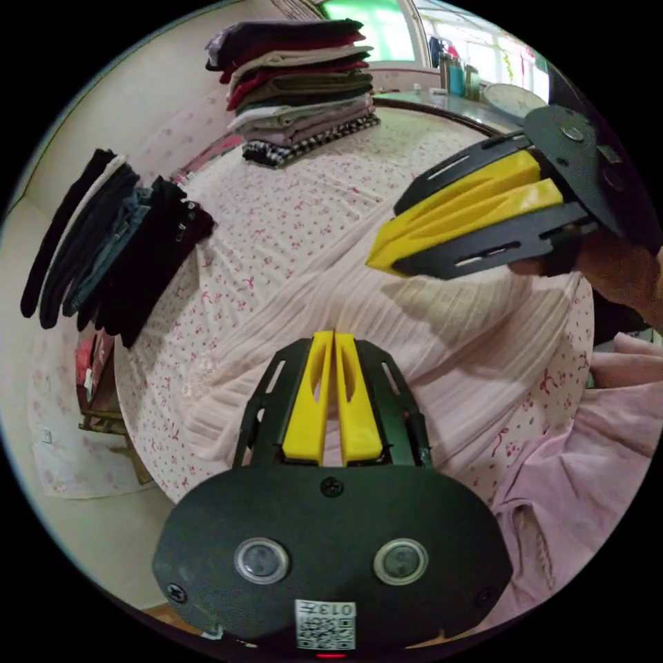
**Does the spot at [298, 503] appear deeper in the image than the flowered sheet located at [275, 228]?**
no

